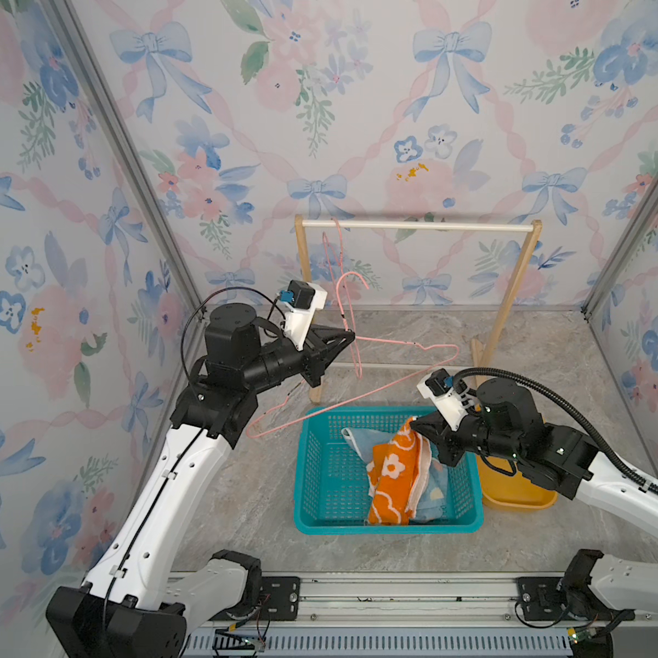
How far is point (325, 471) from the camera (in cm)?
91.5
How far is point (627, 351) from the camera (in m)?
1.100
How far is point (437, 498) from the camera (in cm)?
84.3
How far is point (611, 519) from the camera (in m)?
0.857
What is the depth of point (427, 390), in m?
0.635
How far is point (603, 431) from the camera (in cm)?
98.0
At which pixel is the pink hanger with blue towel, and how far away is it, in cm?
(333, 261), 114.3 cm
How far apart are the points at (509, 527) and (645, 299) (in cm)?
66.2
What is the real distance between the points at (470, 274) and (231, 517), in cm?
87.7
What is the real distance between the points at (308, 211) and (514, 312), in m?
0.670
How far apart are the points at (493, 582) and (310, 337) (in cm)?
60.7
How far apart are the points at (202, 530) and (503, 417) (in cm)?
65.7
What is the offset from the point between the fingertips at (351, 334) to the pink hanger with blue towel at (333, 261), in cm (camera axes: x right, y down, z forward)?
-7.4, -22.4, 48.3
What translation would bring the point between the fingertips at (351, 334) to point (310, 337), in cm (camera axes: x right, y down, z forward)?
-5.7, 0.7, -7.1
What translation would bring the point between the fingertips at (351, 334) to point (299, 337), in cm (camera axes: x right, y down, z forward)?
-6.9, 0.7, -8.5
